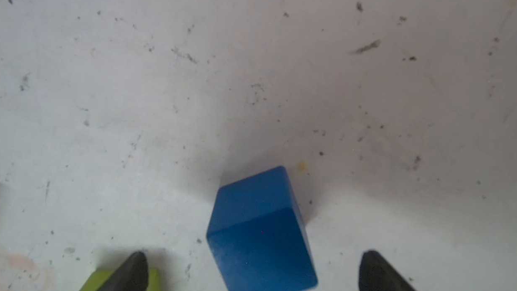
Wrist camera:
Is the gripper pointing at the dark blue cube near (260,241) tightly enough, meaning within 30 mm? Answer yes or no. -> yes
